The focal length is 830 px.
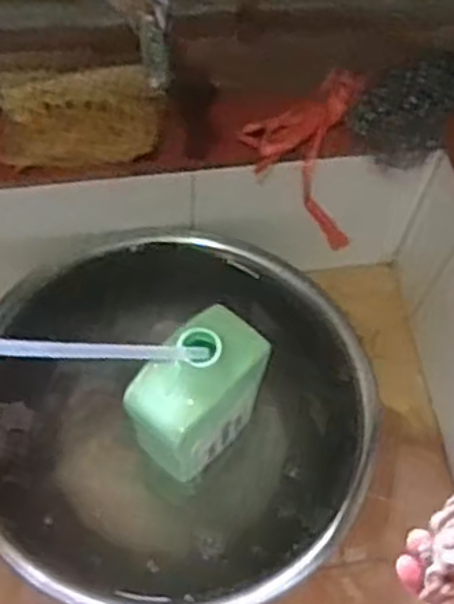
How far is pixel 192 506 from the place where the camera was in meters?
0.681

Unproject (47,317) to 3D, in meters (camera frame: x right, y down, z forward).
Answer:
(-0.183, 0.017, 0.855)

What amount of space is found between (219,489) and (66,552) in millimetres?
140

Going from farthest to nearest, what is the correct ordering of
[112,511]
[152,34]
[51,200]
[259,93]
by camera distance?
[51,200], [259,93], [112,511], [152,34]

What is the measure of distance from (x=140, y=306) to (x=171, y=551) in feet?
1.038

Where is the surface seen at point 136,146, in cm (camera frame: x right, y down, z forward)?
(-7.2, -12.3, 68.2)

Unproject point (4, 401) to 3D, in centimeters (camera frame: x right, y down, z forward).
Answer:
(-18.8, 8.4, 70.3)

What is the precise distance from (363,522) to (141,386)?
27.4 cm

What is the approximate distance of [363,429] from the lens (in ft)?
2.233

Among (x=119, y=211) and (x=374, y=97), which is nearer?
(x=374, y=97)

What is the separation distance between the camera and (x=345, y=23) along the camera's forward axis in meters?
0.731

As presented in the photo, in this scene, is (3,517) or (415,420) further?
(415,420)

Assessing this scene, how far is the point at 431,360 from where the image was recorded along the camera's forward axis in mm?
805

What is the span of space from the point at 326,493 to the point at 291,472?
0.039 meters

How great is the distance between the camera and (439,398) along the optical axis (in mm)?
792

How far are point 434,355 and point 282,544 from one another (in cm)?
26.3

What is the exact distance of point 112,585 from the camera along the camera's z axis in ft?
2.013

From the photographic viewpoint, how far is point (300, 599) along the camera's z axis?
695mm

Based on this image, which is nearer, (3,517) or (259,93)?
(3,517)

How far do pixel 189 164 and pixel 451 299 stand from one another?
10.36 inches

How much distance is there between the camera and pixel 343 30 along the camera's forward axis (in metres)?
0.734

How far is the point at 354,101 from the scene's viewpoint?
2.351 feet

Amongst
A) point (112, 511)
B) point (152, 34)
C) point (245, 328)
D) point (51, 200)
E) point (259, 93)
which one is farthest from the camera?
point (51, 200)
